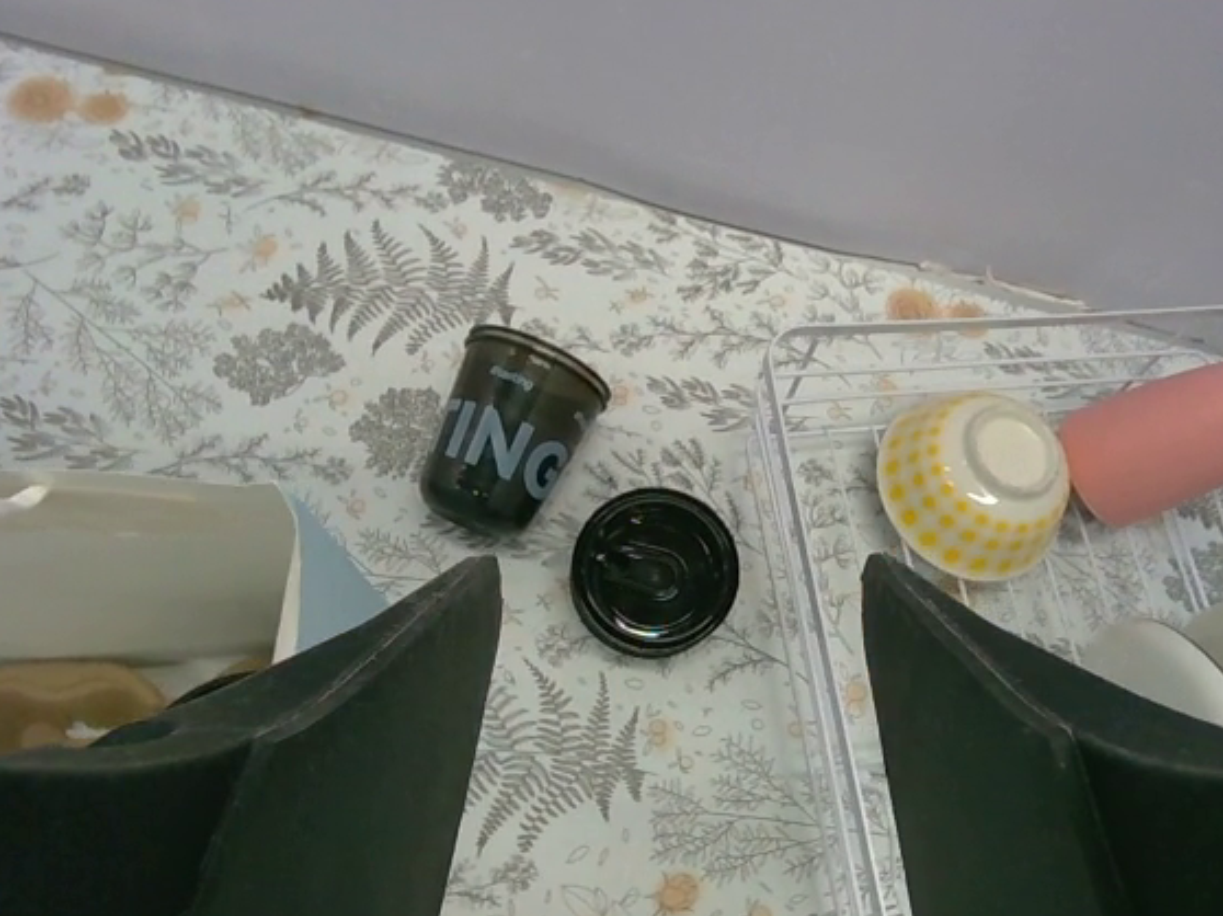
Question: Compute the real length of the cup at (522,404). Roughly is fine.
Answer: 105 millimetres

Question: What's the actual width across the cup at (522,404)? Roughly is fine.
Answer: 70 millimetres

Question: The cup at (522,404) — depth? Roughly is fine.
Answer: 453 millimetres

